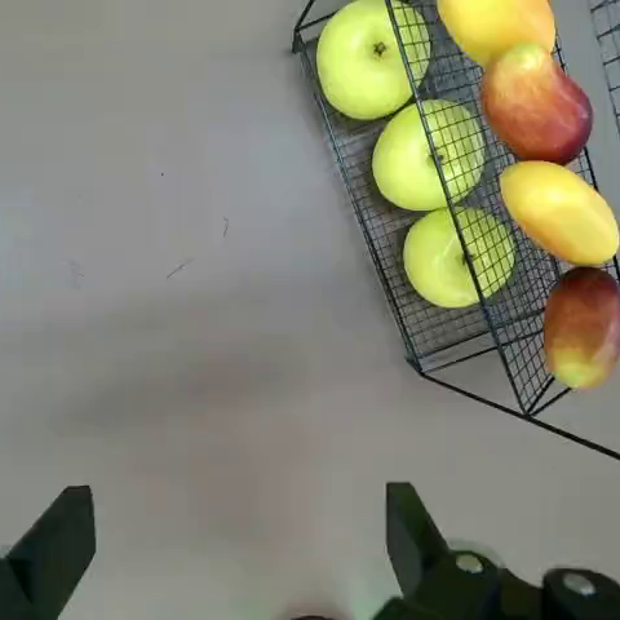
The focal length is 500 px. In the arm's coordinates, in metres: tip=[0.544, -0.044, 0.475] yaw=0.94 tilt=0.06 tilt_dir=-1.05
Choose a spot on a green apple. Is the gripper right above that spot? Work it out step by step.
Green apple: at (363, 76)
Where the gripper would land: (275, 292)
Gap right in the picture ≈ 0.086 m
Gap up in the picture ≈ 0.219 m
Picture right, in the arm's axes = (cos(yaw), sin(yaw)) = (cos(0.94), sin(0.94)) = (0.590, 0.808)
Picture up, in the arm's axes = (-sin(yaw), cos(yaw)) = (-0.808, 0.590)
Move = gap right * picture right + gap up * picture up = 0.086 * (0.590, 0.808) + 0.219 * (-0.808, 0.590) = (-0.126, 0.199) m
Target = tip + move = (0.544, -0.044) + (-0.126, 0.199) = (0.418, 0.155) m
Distance to move = sqrt((-0.126)^2 + 0.199^2) = 0.236 m
Lined up (within 0.02 m)? 0.236 >= 0.02, so no
